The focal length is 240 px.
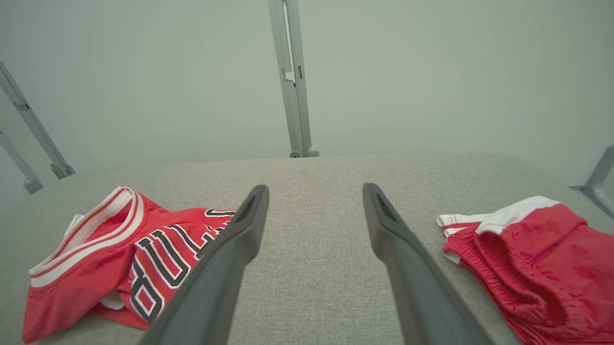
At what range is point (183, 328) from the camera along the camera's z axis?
54mm

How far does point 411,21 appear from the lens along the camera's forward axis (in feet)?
1.948

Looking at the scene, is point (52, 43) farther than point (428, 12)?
Yes

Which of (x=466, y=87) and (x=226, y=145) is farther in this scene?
(x=226, y=145)

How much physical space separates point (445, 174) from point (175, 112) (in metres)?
0.807

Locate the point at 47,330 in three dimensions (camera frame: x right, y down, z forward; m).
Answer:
(-0.248, 0.153, 0.211)

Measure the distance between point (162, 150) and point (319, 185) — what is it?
2.456ft

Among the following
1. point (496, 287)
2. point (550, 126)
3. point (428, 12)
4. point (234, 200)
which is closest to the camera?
point (496, 287)

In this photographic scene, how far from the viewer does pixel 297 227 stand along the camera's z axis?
31.0 cm

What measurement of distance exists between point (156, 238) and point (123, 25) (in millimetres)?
762

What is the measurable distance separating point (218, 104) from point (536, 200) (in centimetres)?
78.0

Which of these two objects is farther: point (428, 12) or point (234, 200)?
point (428, 12)

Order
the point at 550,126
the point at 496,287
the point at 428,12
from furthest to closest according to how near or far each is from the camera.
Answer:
the point at 550,126
the point at 428,12
the point at 496,287

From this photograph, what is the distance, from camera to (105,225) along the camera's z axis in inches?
11.63

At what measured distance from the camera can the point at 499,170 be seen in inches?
15.62

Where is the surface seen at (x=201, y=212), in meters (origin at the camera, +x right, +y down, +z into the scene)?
(-0.134, 0.053, 0.306)

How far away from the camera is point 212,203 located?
37.3cm

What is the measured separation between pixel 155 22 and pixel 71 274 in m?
0.715

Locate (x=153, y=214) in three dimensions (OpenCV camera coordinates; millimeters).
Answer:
(-200, 56, 311)

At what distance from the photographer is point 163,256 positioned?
9.09 inches

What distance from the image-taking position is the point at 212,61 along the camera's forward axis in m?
0.696

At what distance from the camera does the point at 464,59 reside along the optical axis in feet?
2.039

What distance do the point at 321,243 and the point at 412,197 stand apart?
0.156 metres
